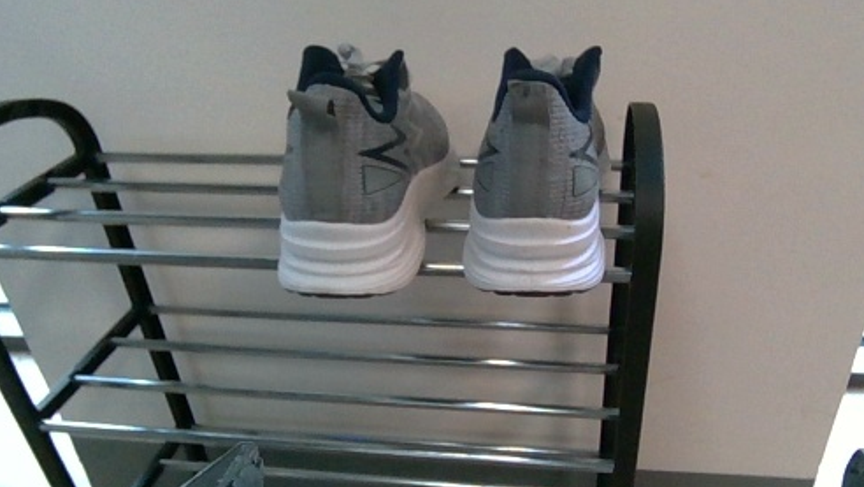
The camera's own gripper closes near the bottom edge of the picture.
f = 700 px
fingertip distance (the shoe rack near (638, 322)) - 0.352m
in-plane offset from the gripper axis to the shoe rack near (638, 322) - right: 0.081m, down: 0.158m
